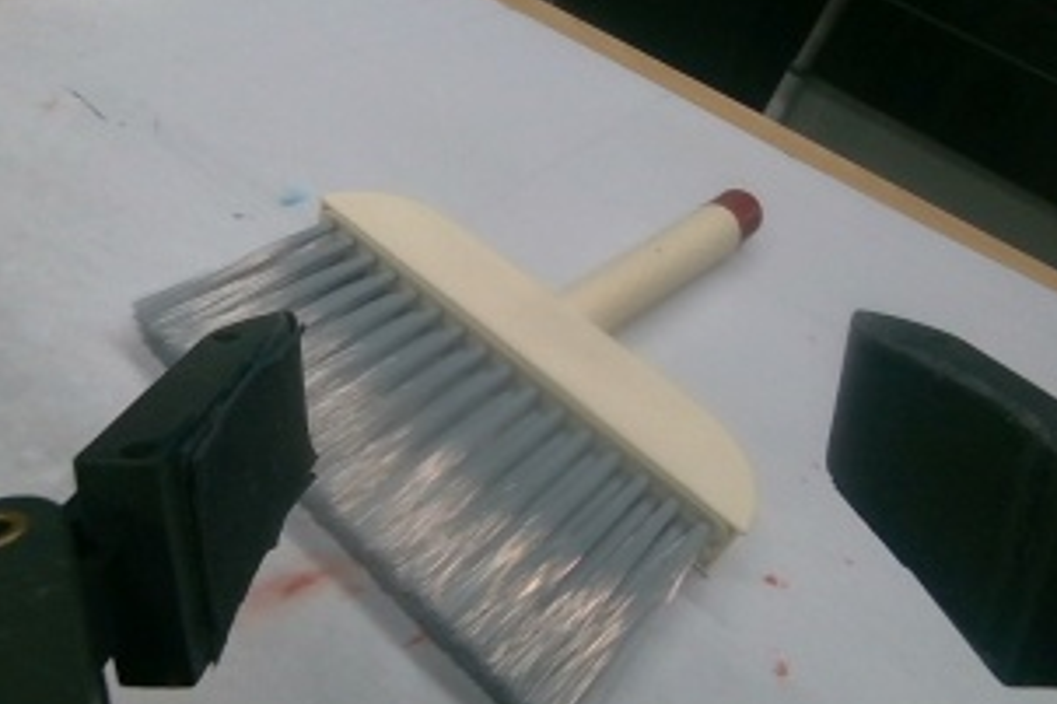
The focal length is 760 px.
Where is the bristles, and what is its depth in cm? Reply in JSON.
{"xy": [498, 488], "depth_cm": 19.2}
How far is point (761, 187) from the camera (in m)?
0.40
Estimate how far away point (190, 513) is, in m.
0.07
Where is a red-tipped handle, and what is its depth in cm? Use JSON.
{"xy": [680, 246], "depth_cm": 28.9}
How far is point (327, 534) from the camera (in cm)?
18.1
